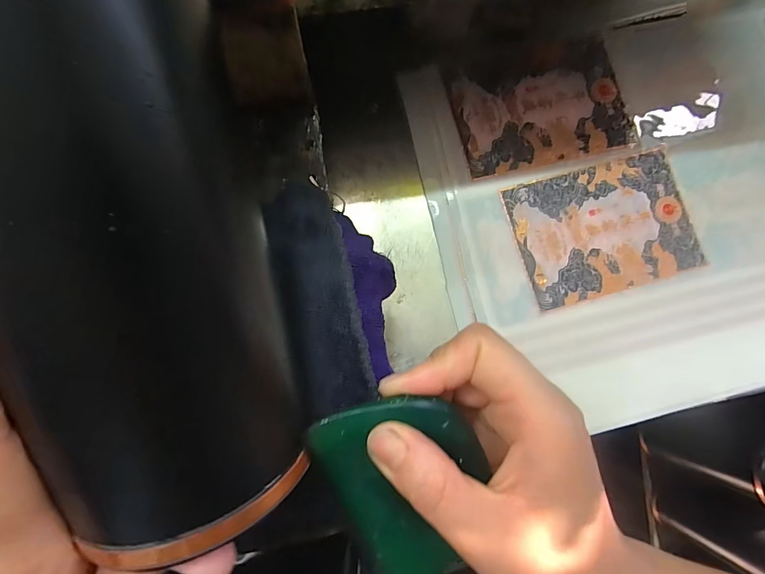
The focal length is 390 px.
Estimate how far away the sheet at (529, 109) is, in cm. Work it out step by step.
Opposite edges: (455, 124), (618, 85)
True size ≈ 12.9 cm
Apparent size = √((618 - 455)² + (124 - 85)²) = 168 px
Depth = focal length · true size / apparent size = 390 · 12.9 / 168 = 29.9 cm
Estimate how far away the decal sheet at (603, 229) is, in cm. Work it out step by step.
Opposite edges: (520, 252), (684, 205)
True size ≈ 12.8 cm
Apparent size = √((684 - 520)² + (252 - 205)²) = 171 px
Depth = focal length · true size / apparent size = 390 · 12.8 / 171 = 29.2 cm
